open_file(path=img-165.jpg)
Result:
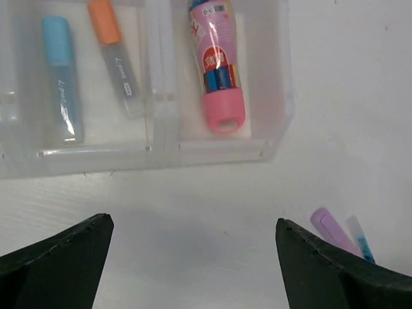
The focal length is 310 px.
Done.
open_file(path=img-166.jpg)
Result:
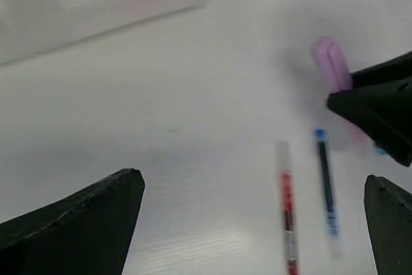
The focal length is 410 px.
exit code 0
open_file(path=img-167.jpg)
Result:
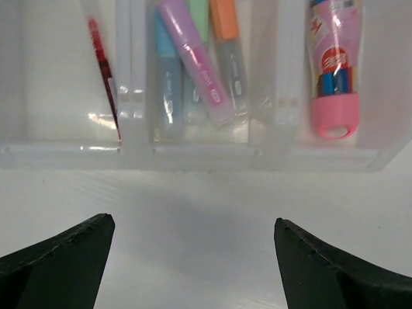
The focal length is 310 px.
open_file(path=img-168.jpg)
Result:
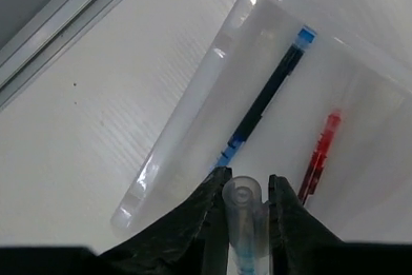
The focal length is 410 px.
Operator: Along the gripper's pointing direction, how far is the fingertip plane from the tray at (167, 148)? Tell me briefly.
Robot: Something like 3.4 centimeters.
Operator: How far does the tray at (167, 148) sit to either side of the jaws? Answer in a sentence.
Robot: I'd say 4.0 centimeters to the left.
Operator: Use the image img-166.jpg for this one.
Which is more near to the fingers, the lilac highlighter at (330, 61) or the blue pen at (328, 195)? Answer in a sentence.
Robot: That's the lilac highlighter.
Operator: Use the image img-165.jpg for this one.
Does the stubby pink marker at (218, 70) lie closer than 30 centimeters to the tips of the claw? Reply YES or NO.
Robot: YES.
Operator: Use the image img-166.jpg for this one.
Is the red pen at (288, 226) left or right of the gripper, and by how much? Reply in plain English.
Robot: 2.5 centimeters to the right to line up with the red pen at (288, 226).
